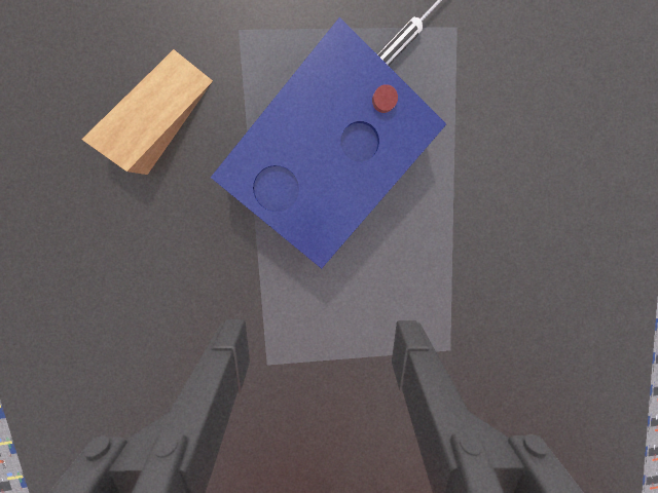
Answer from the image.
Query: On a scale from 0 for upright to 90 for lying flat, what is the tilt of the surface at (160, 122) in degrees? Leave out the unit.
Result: 73
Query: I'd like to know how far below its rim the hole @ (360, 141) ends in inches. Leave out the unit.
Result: 0.3
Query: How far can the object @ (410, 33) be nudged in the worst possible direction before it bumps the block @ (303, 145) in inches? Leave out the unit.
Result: 0.6
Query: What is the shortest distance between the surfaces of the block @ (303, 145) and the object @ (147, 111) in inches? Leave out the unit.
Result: 3.2
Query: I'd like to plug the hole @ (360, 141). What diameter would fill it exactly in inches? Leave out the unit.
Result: 1.7
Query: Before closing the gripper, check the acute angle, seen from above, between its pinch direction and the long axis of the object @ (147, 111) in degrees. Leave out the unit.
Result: 53
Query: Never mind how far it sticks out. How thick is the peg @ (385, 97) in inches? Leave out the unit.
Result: 1.0
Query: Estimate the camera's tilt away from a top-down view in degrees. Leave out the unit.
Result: 10
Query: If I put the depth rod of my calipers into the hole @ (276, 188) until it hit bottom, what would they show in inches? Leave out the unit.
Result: 0.2
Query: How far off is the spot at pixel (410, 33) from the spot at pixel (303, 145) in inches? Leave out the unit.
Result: 7.6
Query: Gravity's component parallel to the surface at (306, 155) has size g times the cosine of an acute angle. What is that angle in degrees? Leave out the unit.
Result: 90
